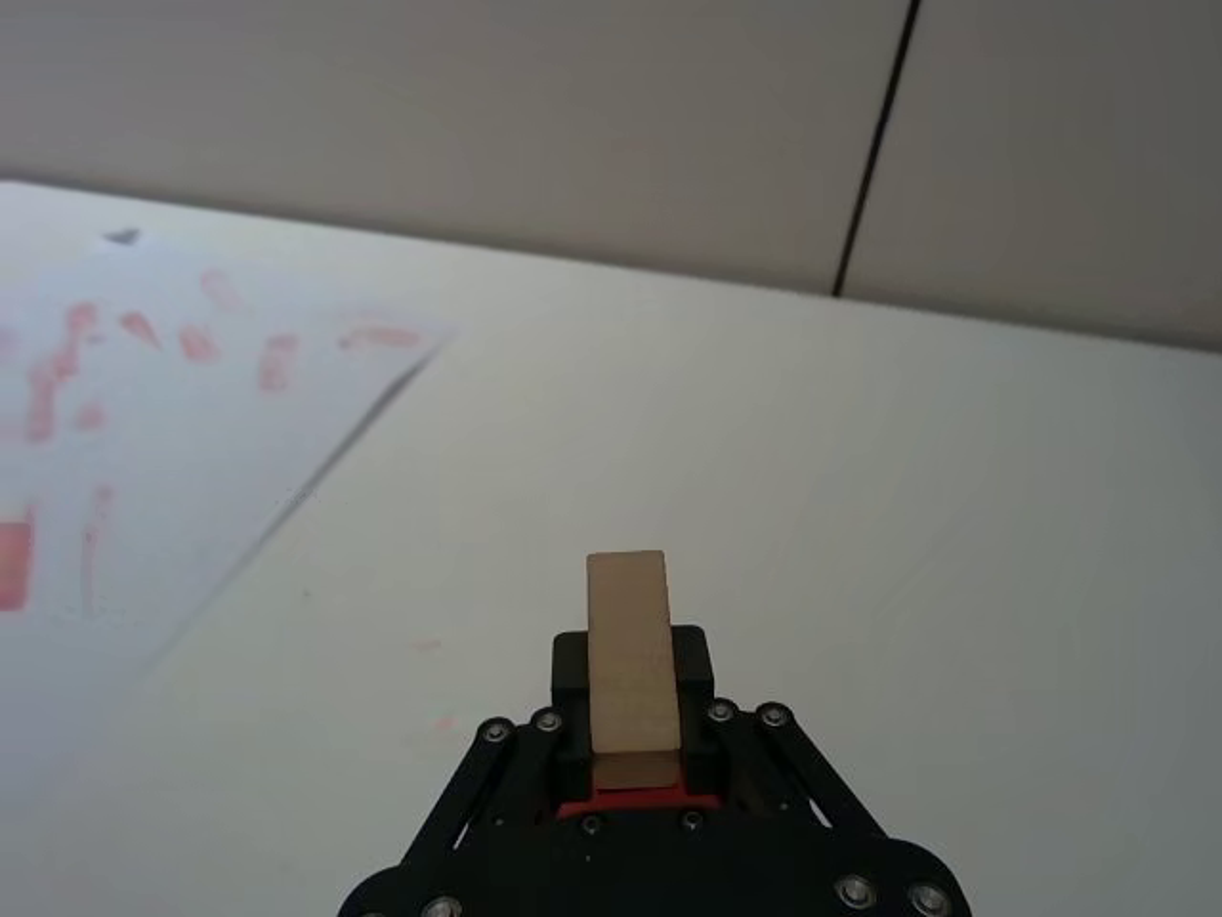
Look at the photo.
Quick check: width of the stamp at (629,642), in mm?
17
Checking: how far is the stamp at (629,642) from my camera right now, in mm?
156
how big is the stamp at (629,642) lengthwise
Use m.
0.048
